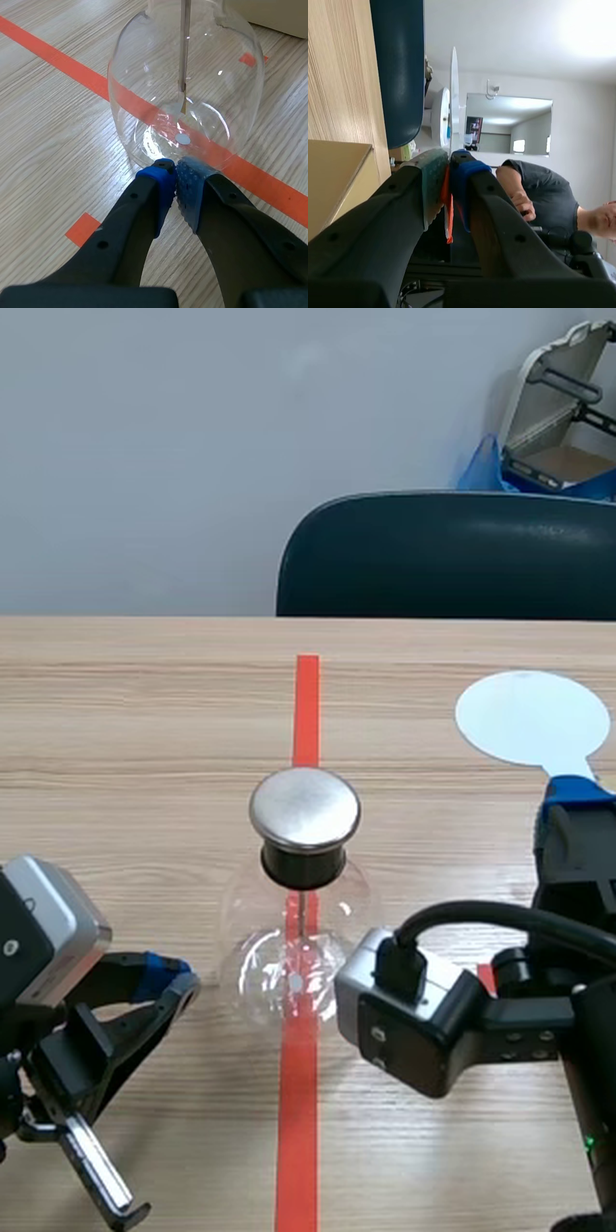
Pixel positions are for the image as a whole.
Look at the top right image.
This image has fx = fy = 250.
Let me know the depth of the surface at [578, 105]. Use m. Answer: 2.536 m
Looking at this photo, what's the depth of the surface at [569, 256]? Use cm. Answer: 94.4 cm
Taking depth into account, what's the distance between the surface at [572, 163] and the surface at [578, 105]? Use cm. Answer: 60.3 cm
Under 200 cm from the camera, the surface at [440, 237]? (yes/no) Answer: yes
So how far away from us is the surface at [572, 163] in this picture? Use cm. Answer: 253.7 cm
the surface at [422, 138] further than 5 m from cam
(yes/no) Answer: no
